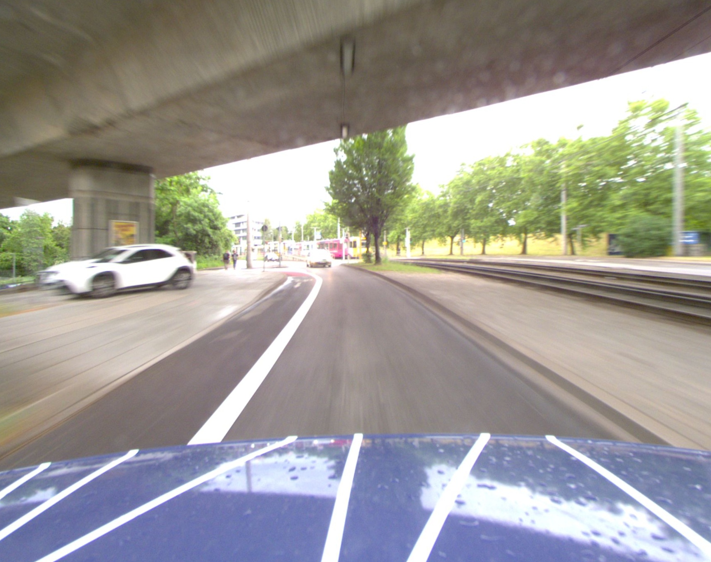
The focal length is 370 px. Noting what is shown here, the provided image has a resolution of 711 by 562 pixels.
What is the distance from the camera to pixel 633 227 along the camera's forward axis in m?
29.6

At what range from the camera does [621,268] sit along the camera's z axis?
1854 cm

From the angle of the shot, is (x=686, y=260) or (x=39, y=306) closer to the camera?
(x=39, y=306)

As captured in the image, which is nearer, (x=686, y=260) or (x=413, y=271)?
(x=413, y=271)

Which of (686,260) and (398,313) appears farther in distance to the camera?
(686,260)

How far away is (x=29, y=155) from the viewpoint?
57.7 feet

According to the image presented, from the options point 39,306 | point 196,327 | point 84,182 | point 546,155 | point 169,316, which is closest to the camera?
point 196,327

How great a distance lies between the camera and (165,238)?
43071mm

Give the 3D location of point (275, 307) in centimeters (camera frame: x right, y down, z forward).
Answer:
(-218, 68, 1037)

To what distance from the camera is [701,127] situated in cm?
2791

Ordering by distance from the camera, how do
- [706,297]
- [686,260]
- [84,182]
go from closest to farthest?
1. [706,297]
2. [84,182]
3. [686,260]

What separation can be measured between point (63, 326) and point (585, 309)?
37.6ft

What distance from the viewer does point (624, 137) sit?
1266 inches

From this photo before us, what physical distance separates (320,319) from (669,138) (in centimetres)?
3493

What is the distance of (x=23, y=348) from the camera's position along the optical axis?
19.9 ft

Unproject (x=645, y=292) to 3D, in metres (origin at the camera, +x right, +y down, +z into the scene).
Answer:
(8.51, 0.31, 11.00)

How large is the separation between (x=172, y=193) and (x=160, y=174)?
2168 cm

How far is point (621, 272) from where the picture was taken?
17.6 meters

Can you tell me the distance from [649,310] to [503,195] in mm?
44832

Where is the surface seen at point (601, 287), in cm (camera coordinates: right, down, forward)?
(779, 19, 1188)

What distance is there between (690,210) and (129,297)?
39.7 meters

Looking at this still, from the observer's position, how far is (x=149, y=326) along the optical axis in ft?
25.5

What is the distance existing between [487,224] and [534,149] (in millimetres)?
11625
